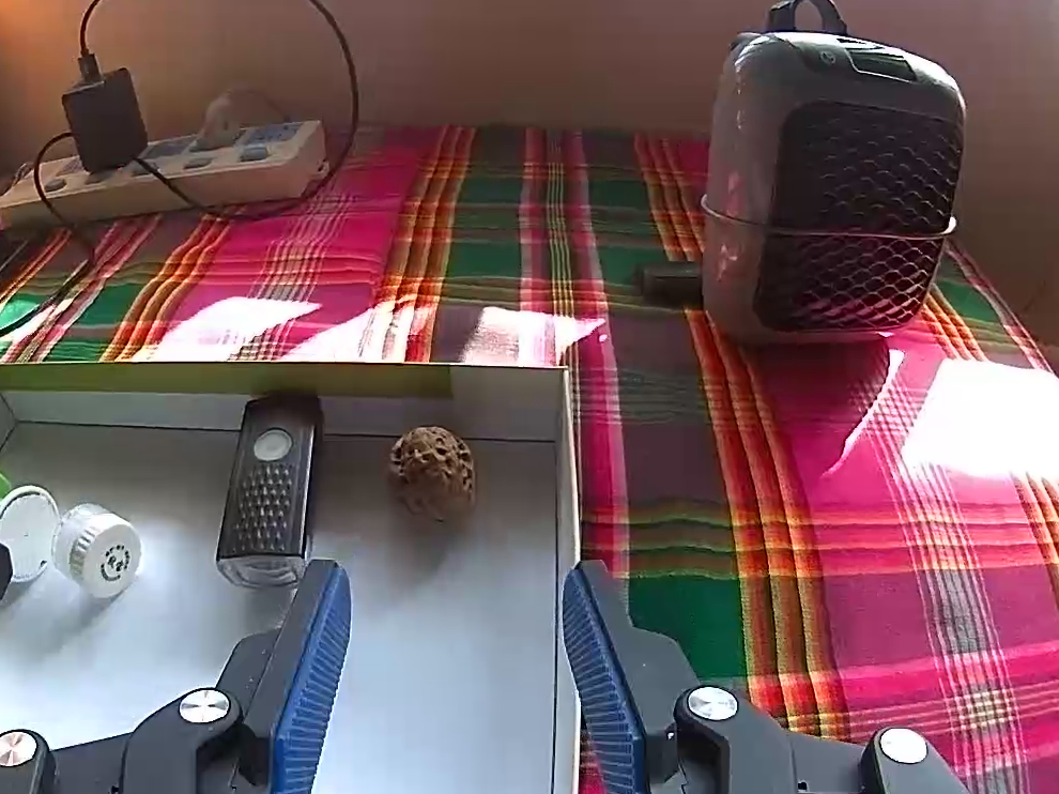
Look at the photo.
1. If the wrist turned the camera away from the power strip, would it be turning right or left?
right
2. If x runs from the photo's left edge rightward, is the power strip's x minus the walnut-like ball's x positive?
no
3. Is `depth(the walnut-like ball) - depth(the power strip)` positive or negative?
negative
